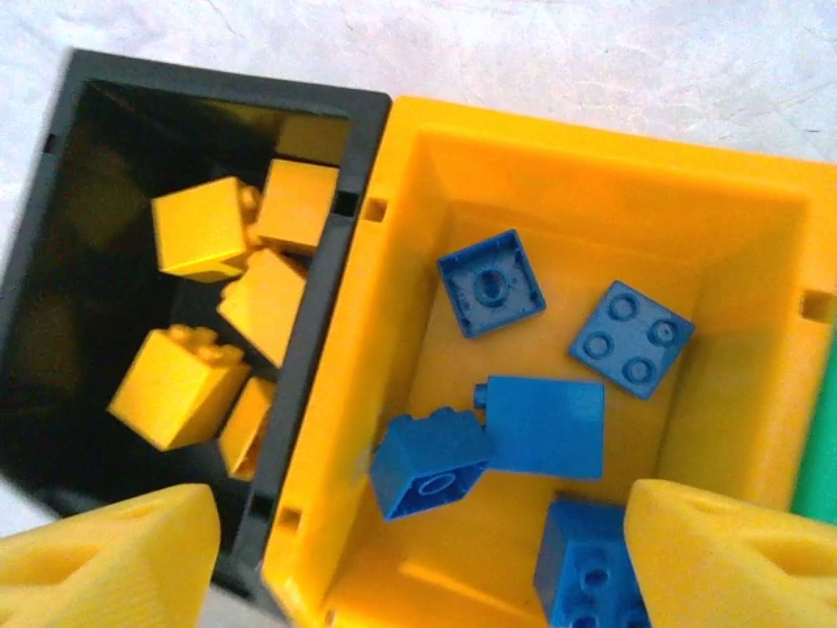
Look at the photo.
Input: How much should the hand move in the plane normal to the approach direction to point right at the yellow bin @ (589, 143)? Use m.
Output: 0.045 metres to the right, then 0.054 metres up
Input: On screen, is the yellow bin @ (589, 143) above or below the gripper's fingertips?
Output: above
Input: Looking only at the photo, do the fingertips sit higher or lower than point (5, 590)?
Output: higher
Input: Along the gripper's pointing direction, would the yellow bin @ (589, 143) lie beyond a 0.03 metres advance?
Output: yes
